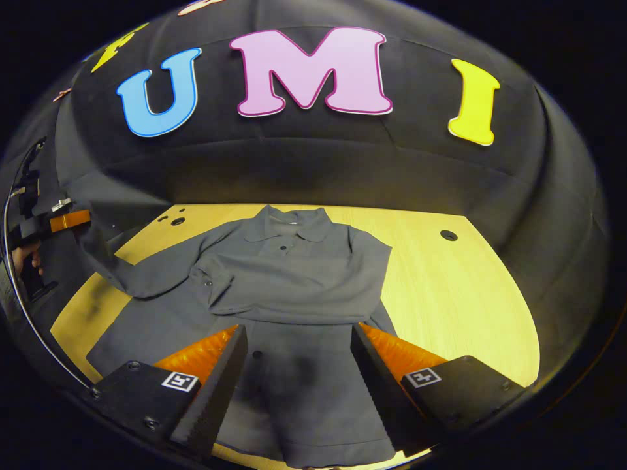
(1) Depth-wise, which is further back, the wooden table at [461, 294] or the surface at [252, 118]?
Solution: The surface at [252, 118]
(2) Is it more than 20 cm from the camera to the grey garment at [291, 287]? Write 1 for yes and 0 for no.
Solution: 1
(3) What depth would a depth sensor at the camera report for the surface at [292, 328]?
Solution: 27.5 cm
(4) Is the surface at [266, 111] or is the surface at [365, 170] the farther one from the camera?
Solution: The surface at [365, 170]
(5) Which sits closer to the camera, the surface at [315, 264] or the surface at [287, 222], in this frame?
Solution: The surface at [315, 264]
